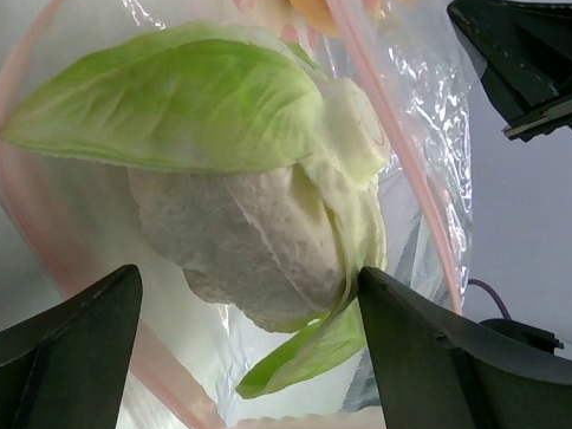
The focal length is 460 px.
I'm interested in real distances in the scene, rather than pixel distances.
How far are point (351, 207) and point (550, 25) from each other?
0.756ft

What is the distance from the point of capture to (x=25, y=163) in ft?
0.414

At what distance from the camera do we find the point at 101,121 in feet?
0.352

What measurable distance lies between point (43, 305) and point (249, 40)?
0.097 meters

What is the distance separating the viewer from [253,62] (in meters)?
0.118

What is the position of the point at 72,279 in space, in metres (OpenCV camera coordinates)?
(-0.068, 0.021, 0.142)

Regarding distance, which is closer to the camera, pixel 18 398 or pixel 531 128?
pixel 18 398

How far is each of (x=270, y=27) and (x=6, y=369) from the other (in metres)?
0.221

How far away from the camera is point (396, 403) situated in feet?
0.377

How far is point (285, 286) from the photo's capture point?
12.9 centimetres

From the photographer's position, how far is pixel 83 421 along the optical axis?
0.096 meters

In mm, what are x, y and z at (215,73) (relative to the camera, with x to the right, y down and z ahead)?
(-18, -35, 114)

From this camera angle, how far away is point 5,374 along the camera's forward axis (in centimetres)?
6.6

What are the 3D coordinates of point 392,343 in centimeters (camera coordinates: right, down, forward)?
(2.7, 3.3, 11.8)

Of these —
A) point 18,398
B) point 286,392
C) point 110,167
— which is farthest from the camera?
point 286,392

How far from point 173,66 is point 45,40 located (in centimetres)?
4.9

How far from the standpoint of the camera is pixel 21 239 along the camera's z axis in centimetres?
12.6

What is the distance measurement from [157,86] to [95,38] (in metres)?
0.054

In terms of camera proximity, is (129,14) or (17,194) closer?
(17,194)

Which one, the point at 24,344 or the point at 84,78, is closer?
the point at 24,344

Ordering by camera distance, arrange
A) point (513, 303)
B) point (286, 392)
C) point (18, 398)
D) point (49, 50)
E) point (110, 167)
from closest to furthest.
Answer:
point (18, 398), point (49, 50), point (110, 167), point (286, 392), point (513, 303)

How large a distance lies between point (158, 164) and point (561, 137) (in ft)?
2.150

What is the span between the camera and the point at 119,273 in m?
0.130
